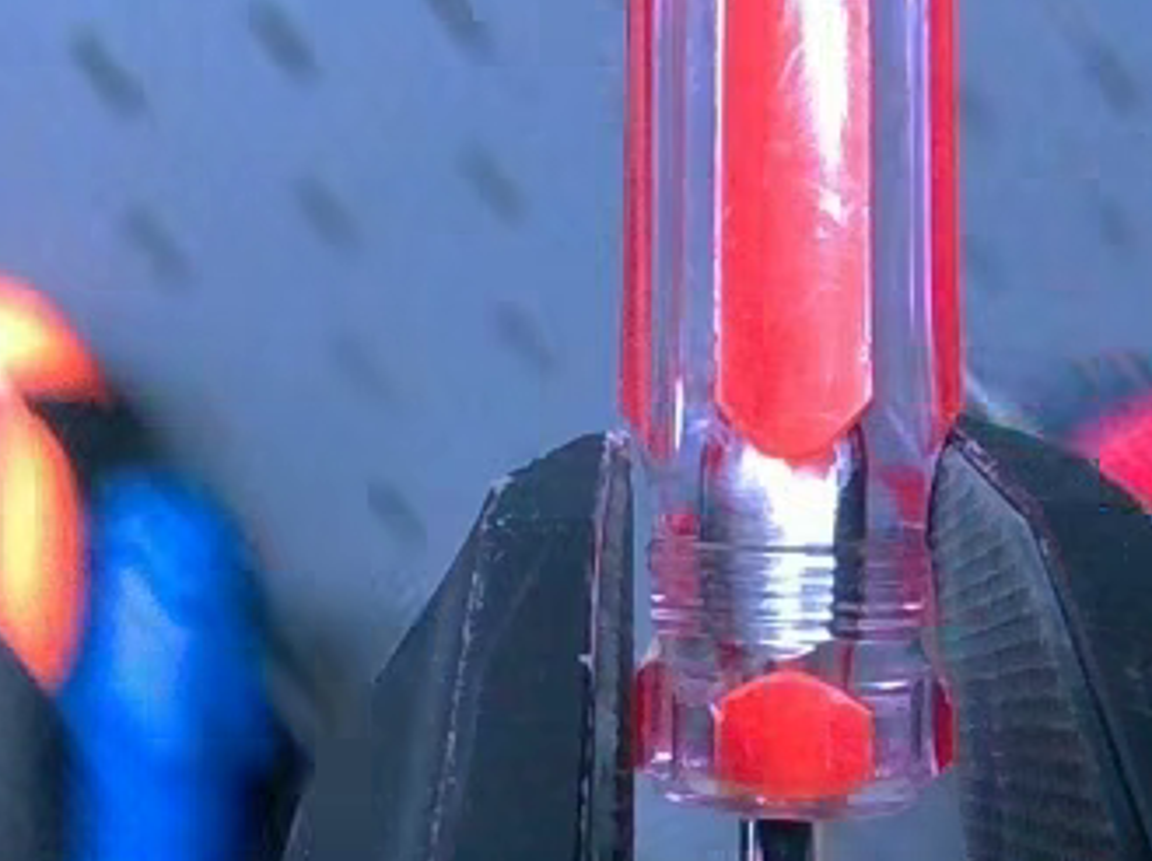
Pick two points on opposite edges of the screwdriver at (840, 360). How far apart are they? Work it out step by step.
Real size ≈ 2.5 cm
Opposite edges: (625, 360), (961, 360)
Size in the image = 961 - 625 = 336 px
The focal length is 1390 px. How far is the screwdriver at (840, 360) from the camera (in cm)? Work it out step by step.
Depth = focal length × real size / size in the image = 1390 × 2.5 / 336 = 10.3 cm
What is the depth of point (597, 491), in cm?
9.2
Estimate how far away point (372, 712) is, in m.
0.070
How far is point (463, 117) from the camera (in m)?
0.208
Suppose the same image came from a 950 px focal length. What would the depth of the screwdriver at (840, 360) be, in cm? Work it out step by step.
Depth = focal length × real size / size in the image = 950 × 2.5 / 336 = 7.1 cm
